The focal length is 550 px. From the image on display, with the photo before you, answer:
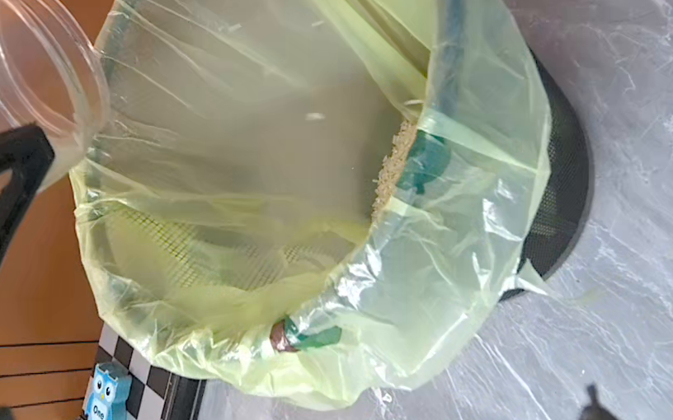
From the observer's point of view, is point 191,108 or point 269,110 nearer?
point 191,108

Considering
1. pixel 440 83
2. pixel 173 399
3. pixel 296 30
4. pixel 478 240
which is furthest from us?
pixel 173 399

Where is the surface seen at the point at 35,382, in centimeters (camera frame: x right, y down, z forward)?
(-39.0, 20.2, 72.4)

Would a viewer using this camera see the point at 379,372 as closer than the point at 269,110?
Yes

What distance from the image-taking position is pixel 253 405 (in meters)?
0.574

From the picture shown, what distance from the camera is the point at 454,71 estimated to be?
0.179m

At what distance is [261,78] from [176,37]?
2.48 inches

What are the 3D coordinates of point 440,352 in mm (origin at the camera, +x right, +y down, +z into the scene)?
(37, 47, 216)

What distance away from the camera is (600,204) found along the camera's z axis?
40.4 centimetres

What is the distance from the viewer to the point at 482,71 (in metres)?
0.184

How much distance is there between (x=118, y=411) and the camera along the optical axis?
2.069 ft

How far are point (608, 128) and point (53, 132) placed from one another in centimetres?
36.3

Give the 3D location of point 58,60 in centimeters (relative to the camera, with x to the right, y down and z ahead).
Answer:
(-10.8, -5.4, 20.2)

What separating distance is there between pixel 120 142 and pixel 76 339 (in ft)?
1.724

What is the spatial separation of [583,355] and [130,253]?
302mm

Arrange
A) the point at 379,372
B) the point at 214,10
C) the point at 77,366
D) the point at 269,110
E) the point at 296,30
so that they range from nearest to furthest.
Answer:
the point at 379,372, the point at 214,10, the point at 296,30, the point at 269,110, the point at 77,366

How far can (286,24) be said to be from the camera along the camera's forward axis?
350mm

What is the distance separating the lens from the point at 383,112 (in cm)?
41.9

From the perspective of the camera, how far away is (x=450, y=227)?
192 mm

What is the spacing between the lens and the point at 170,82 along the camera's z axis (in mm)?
339

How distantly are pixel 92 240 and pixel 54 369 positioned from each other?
0.542 metres

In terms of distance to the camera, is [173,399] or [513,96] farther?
[173,399]

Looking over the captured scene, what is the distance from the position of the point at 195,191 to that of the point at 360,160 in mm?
143
